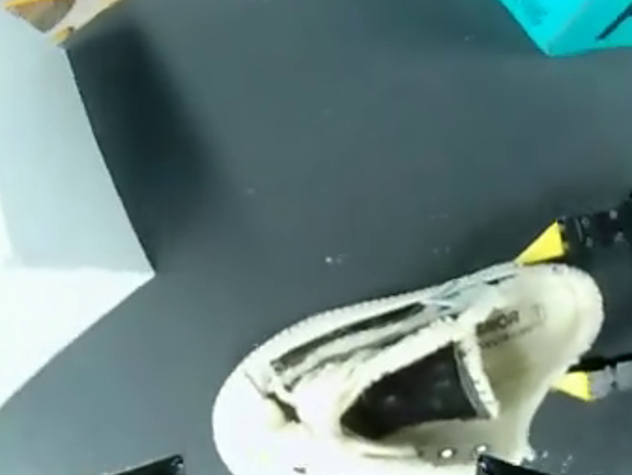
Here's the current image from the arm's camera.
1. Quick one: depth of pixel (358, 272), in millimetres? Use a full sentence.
Measured from the camera, pixel (358, 272) is 267 mm away.
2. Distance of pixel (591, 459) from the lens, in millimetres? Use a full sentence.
Along the camera's viewing axis, pixel (591, 459) is 224 mm out.
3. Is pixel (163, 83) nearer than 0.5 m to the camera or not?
Yes.
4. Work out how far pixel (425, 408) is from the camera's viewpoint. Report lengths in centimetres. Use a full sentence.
Along the camera's viewing axis, pixel (425, 408) is 17.8 cm out.
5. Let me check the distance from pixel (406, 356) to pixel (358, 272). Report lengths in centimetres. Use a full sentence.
The Euclidean distance from pixel (406, 356) to pixel (358, 272) measures 10.6 cm.
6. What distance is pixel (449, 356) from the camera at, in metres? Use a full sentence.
Along the camera's viewing axis, pixel (449, 356) is 0.177 m out.
